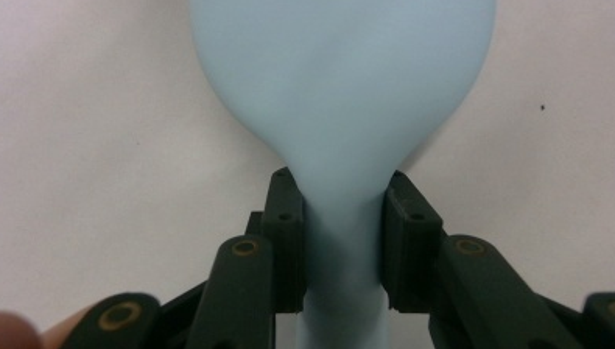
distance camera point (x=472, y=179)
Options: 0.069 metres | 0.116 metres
0.116 metres
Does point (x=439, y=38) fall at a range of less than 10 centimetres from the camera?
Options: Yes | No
Yes
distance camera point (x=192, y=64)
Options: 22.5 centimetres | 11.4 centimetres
11.4 centimetres
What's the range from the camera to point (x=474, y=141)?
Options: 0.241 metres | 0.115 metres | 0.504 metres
0.115 metres
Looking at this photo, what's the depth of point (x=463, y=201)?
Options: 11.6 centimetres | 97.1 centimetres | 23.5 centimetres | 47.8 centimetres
11.6 centimetres
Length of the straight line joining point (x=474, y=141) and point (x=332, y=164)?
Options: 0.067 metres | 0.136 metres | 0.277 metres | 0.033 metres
0.067 metres
